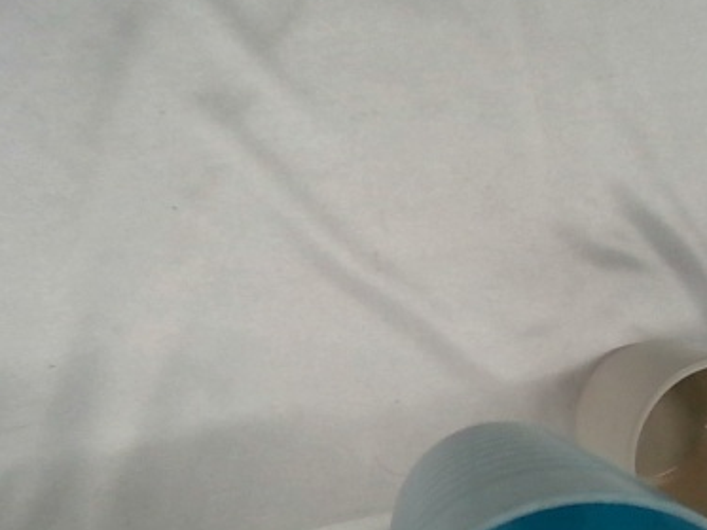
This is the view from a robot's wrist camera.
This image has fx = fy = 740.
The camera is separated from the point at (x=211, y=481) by 39.3 cm.
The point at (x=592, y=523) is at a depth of 19.1 cm.
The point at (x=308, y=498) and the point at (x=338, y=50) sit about 23.8 cm from each other.
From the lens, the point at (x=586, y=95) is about 39.6 cm away.
